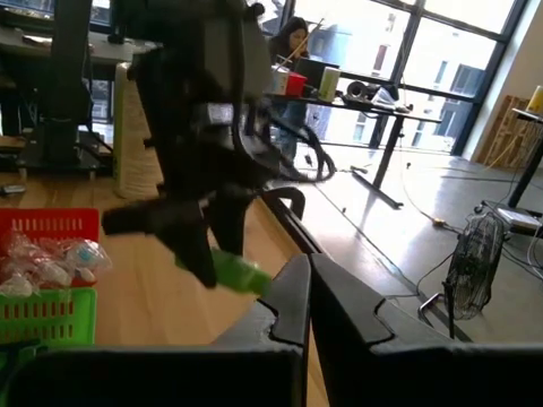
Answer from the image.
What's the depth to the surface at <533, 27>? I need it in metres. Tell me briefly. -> Somewhere near 4.11 meters.
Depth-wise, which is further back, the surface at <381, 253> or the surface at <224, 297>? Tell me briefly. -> I think the surface at <381, 253>.
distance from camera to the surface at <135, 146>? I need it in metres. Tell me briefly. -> Close to 0.58 meters.
